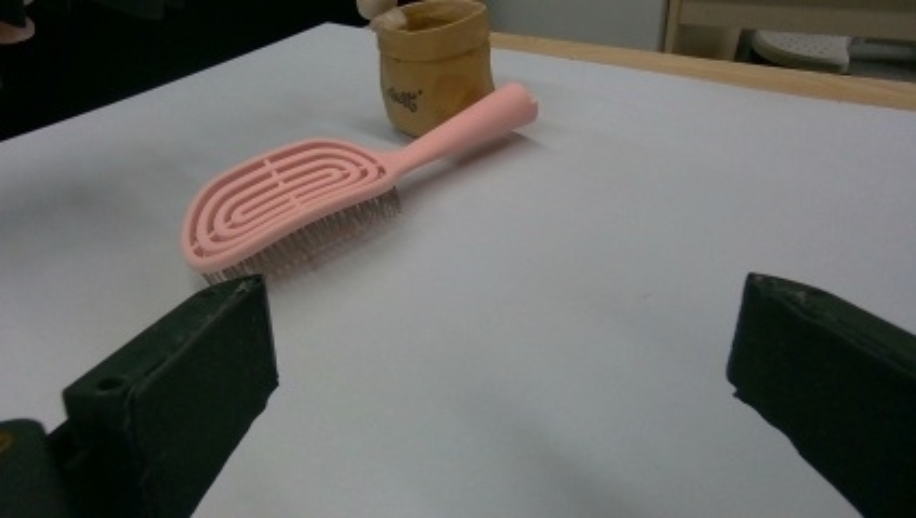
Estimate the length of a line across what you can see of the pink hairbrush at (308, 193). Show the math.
True span ~ 21.2 cm
Edges: (185, 251), (526, 93)
Apparent span = sqrt((526 - 185)**2 + (251 - 93)**2) = 376 px
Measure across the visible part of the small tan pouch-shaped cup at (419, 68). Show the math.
True span ~ 7.3 cm
Edges: (382, 71), (489, 63)
Apparent span = sqrt((489 - 382)**2 + (71 - 63)**2) = 107 px
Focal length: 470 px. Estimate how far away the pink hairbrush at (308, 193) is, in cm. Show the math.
Depth = focal length * true span / apparent span = 470 * 21.2 / 376 = 26.5 cm
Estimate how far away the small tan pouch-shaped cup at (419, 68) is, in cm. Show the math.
Depth = focal length * true span / apparent span = 470 * 7.3 / 107 = 32.1 cm
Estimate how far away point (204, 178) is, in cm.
34.9
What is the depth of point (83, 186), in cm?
36.9
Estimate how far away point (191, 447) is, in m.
0.067
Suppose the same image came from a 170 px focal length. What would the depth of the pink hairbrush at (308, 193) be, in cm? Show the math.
Depth = focal length * true span / apparent span = 170 * 21.2 / 376 = 9.6 cm
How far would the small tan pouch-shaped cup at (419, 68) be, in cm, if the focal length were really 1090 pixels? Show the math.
Depth = focal length * true span / apparent span = 1090 * 7.3 / 107 = 74.4 cm
